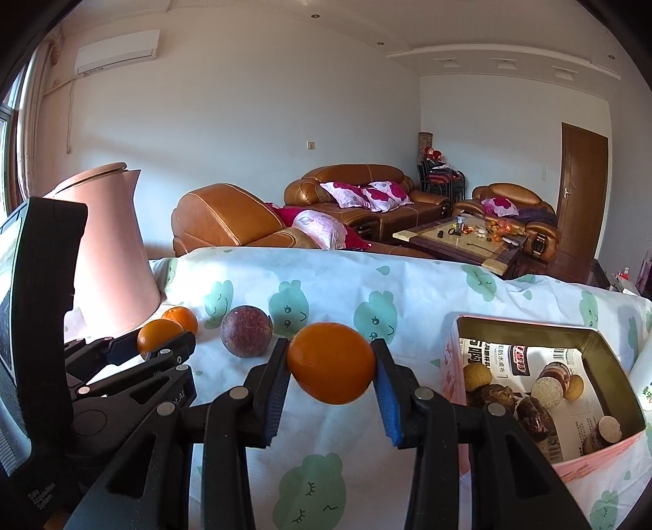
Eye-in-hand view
Q: Which one is more distant from the lens: the point at (315,93) or the point at (501,181)?
A: The point at (501,181) is the more distant one.
Q: Report the depth value at the point at (355,82). [cm]
A: 256 centimeters, roughly.
Q: What's the camera's distance to the point at (220,97), in cm?
A: Roughly 169 centimeters.
Q: The point at (501,181) to the point at (372,318), how far, in cm?
A: About 428 centimeters.
Q: Compute the depth difference, the point at (132,221) minus the point at (405,464). [cm]
A: 12 centimeters, approximately.
Q: In this picture, how far from the camera is the point at (372,318), in cm?
A: Depth: 25 centimeters.
